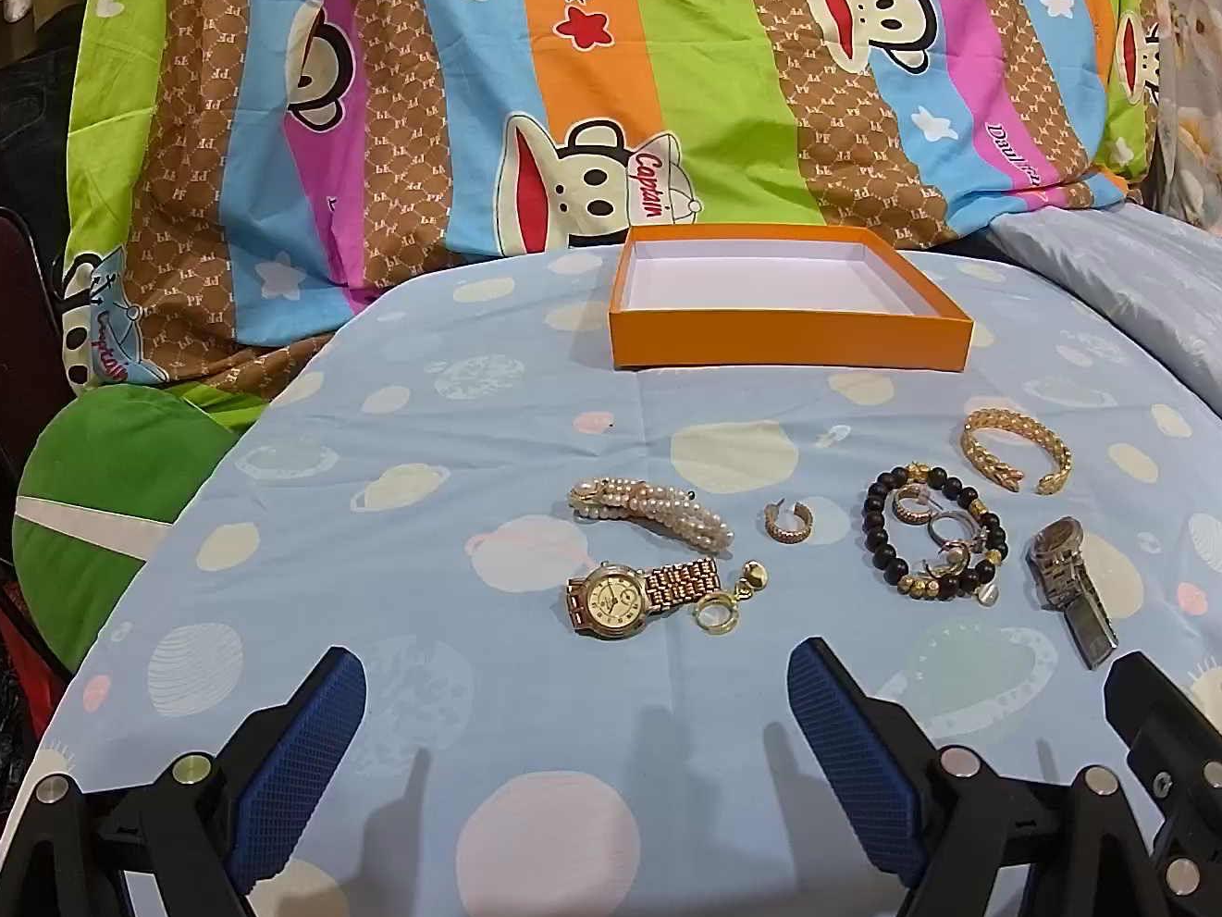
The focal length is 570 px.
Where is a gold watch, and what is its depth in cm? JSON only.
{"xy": [610, 601], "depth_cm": 17.4}
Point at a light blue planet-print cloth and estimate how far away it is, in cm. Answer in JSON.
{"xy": [573, 860], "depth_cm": 11.8}
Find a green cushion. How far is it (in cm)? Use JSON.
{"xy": [132, 451], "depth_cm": 39.6}
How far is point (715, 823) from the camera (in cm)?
12.1
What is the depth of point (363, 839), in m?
0.125
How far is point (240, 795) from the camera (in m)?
0.063
